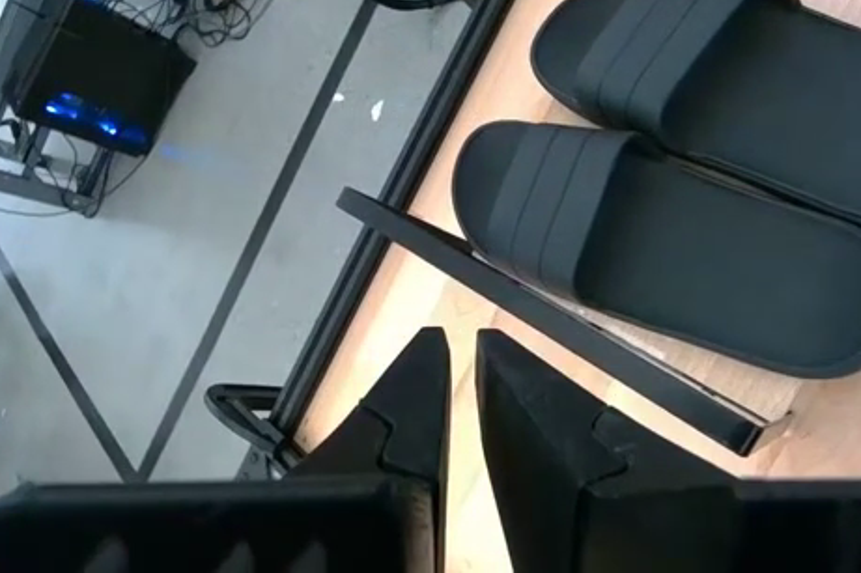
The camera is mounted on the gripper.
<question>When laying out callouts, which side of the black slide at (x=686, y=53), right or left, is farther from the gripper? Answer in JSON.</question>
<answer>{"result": "right"}</answer>
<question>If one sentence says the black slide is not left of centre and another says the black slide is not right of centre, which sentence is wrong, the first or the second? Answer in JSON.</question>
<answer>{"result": "the second"}</answer>
